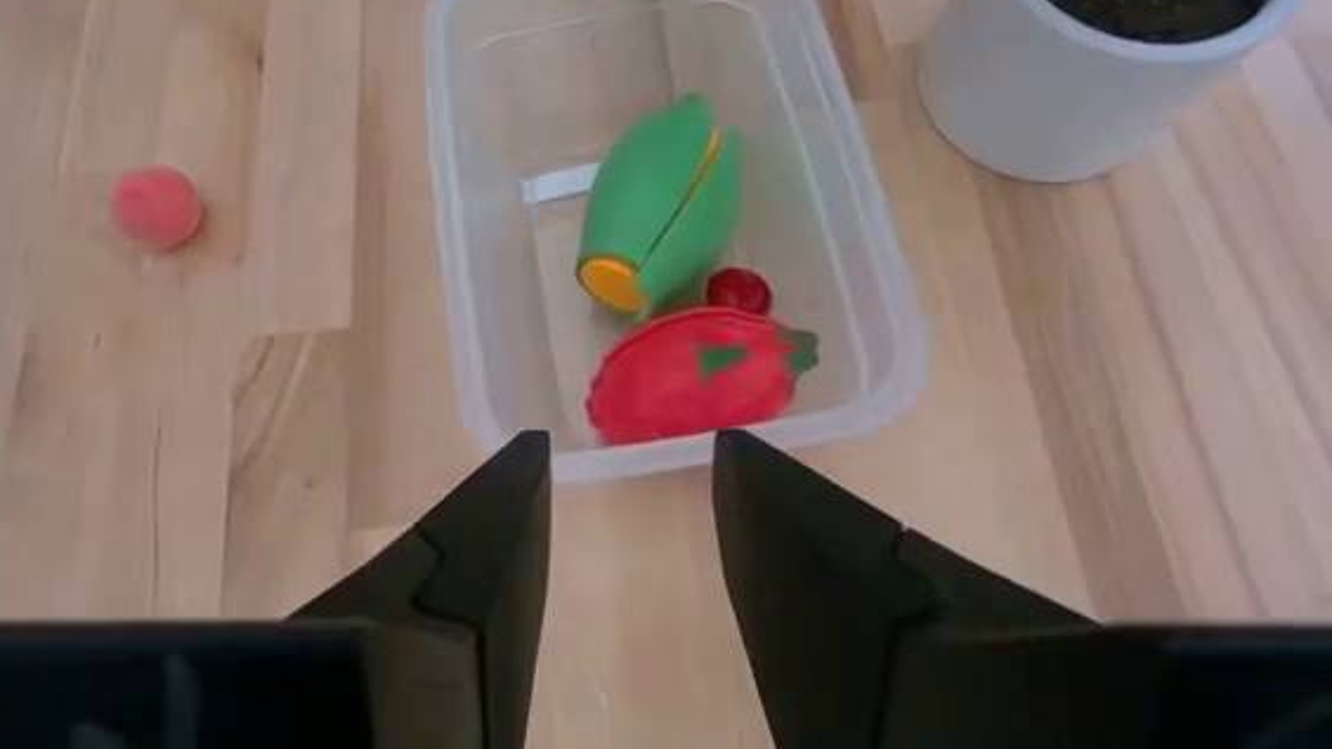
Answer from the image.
Does the green oval toy near 662,202 exceed the width that fits between gripper fingers opened to 3 centimeters?
[A] No
[B] Yes

[B] Yes

In the image, should the green oval toy near 662,202 move up or down to reach the red toy near 700,374?
[A] down
[B] up

[A] down

Relative to the red cherry near 735,287, where is the red toy near 700,374 along the camera's left/right, up/down and forward/back axes?
[A] 2 centimeters left, then 3 centimeters up, then 3 centimeters back
[B] 2 centimeters left, then 3 centimeters down, then 3 centimeters back

[B] 2 centimeters left, then 3 centimeters down, then 3 centimeters back

